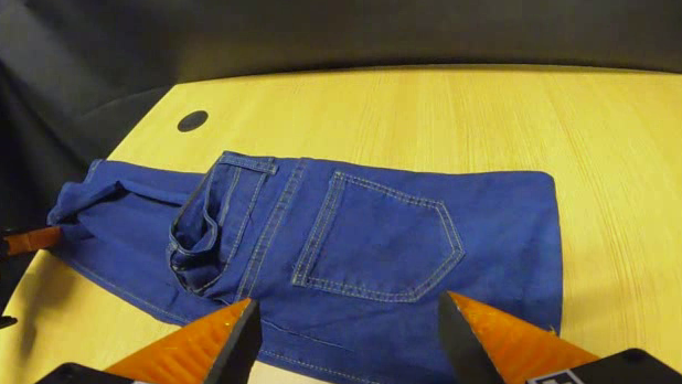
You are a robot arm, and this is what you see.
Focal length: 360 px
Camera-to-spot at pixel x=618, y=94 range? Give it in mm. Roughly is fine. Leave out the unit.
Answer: 386
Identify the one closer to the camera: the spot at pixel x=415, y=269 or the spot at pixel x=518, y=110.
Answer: spot at pixel x=415, y=269
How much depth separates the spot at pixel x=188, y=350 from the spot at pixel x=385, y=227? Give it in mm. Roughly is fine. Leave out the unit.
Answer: 194
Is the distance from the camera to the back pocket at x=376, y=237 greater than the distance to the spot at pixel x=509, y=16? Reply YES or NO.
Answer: NO
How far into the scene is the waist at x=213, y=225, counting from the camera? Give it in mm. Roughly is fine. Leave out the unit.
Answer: 313
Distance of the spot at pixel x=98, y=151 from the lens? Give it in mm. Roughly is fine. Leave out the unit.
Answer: 736
